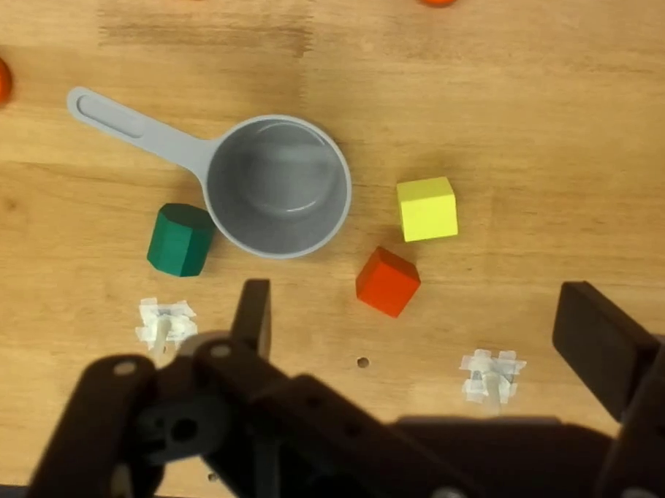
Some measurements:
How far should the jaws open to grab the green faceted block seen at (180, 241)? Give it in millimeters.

38 millimeters.

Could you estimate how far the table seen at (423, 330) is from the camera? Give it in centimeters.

40.3 centimeters.

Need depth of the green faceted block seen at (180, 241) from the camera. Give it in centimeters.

34.6 centimeters.

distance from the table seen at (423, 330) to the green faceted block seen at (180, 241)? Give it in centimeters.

19.0 centimeters.

